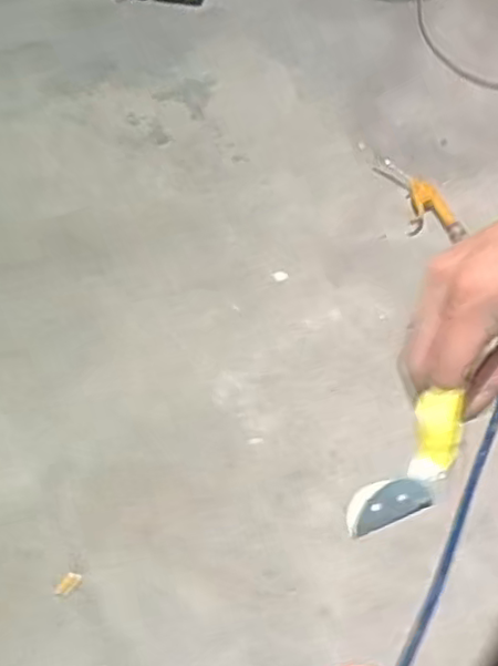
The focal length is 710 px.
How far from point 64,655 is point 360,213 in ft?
2.89

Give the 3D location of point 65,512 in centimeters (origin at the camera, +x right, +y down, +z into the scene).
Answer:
(-23.3, 22.9, 89.5)

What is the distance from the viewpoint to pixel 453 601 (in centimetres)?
83.4

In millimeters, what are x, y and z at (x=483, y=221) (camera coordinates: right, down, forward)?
(429, -203, 1296)

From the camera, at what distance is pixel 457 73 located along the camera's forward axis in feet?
5.30

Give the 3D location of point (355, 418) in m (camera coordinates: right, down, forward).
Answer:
(0.155, 0.124, 1.010)

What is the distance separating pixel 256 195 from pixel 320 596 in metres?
0.76

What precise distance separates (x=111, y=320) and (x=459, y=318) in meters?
0.84

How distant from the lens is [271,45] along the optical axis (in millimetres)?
1596

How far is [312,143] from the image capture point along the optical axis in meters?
1.41

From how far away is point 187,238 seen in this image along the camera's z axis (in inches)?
49.11

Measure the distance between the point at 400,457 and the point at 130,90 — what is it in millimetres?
927

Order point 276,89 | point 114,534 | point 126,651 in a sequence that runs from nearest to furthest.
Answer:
point 126,651
point 114,534
point 276,89

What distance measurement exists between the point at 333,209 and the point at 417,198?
158 mm

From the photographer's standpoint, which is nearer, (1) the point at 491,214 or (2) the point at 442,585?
(2) the point at 442,585

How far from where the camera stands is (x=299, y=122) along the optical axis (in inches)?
57.14

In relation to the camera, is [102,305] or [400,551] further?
[102,305]

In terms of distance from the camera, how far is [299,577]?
0.85 m

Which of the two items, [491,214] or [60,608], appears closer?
[60,608]

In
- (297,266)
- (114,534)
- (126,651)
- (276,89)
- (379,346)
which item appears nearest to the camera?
(126,651)

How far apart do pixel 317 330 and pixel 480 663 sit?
53.1 centimetres

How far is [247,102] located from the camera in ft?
4.81

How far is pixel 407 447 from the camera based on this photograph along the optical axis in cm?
97.4
